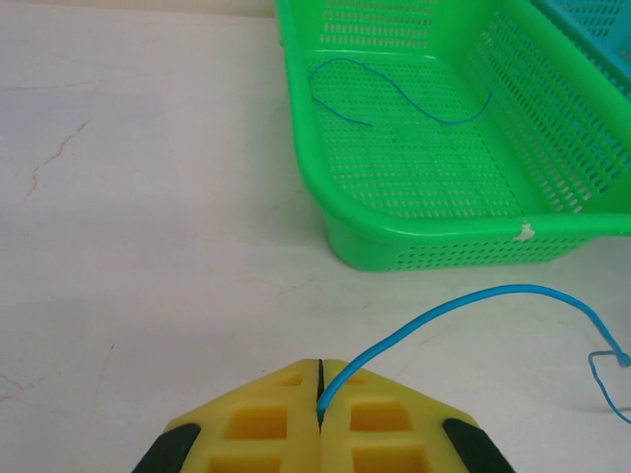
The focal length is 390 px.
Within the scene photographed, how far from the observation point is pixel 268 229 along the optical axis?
29.9 cm

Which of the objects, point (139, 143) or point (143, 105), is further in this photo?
point (143, 105)

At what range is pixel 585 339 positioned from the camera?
278 mm

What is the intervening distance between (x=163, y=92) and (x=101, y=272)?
0.21 meters

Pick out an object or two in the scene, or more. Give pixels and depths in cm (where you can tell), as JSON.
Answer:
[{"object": "table", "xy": [148, 246], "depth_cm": 27.7}, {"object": "green basket", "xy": [424, 251]}]

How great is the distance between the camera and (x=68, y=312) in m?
0.24

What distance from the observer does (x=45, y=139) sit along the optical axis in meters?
0.33

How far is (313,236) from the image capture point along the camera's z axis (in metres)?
0.30

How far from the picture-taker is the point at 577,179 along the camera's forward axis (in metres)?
0.31

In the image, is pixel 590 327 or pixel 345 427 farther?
pixel 590 327

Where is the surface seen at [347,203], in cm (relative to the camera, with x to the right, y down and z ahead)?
(1.6, -1.6, 19.7)

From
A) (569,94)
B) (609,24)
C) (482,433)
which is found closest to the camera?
(482,433)

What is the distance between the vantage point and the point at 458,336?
26.7 centimetres

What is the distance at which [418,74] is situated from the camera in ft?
1.50

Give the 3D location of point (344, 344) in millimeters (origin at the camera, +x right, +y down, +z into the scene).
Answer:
(19, 71, 253)

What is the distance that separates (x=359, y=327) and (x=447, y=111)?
275mm

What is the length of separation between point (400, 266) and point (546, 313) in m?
0.12

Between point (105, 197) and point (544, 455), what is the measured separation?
34.5 cm
